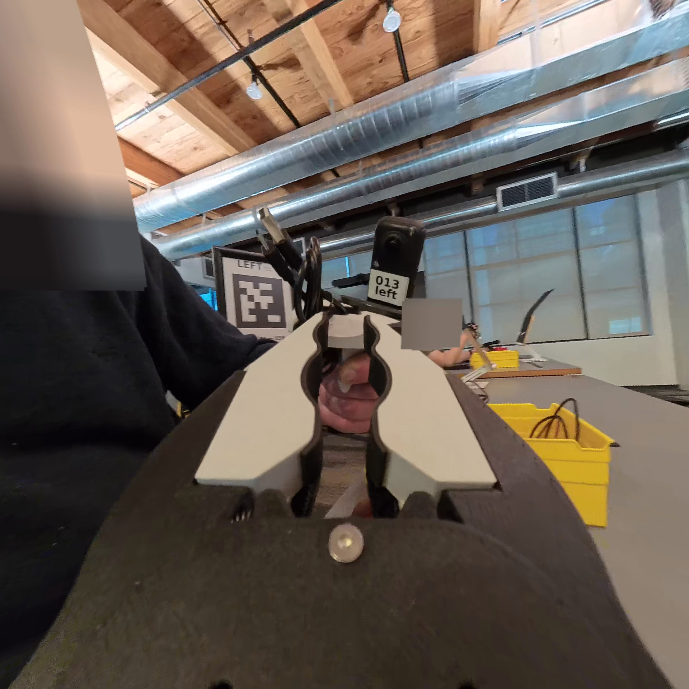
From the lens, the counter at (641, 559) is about 0.9 feet away.
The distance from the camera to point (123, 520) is 0.2 feet.
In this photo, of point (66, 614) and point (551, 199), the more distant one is point (551, 199).
